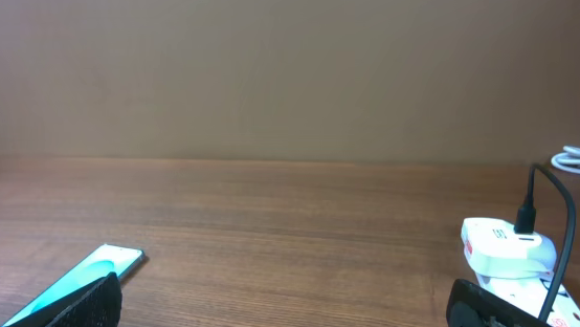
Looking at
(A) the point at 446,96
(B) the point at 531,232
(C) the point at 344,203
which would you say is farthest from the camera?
(A) the point at 446,96

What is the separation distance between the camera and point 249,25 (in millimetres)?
562

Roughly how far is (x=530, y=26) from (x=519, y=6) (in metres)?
0.033

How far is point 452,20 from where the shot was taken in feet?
1.678

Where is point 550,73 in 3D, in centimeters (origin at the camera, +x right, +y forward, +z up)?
(39.3, 51.7, 13.5)

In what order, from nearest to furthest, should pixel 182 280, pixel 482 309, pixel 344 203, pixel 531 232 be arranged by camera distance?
pixel 482 309, pixel 531 232, pixel 182 280, pixel 344 203

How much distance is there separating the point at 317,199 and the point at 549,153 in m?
0.398

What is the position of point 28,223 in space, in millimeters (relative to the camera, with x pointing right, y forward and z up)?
(-389, 493, -90)

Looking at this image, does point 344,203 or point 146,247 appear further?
point 344,203

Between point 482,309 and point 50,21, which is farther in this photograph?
point 50,21

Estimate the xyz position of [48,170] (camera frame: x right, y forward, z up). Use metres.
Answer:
(-0.490, 0.676, -0.014)

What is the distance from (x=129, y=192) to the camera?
567 mm

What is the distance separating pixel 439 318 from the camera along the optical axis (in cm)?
30.5

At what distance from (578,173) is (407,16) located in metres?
0.363

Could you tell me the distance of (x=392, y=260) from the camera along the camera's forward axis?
0.379 metres

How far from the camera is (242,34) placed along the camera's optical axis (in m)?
0.570

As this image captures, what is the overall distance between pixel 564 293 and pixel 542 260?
0.115 feet

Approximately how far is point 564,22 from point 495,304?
1.920 ft

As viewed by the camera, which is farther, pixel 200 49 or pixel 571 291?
pixel 200 49

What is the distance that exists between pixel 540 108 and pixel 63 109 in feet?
2.882

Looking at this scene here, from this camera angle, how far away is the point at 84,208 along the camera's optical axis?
1.727ft

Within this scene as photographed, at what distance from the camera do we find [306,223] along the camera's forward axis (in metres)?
0.453

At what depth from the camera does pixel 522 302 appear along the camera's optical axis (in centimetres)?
28.5
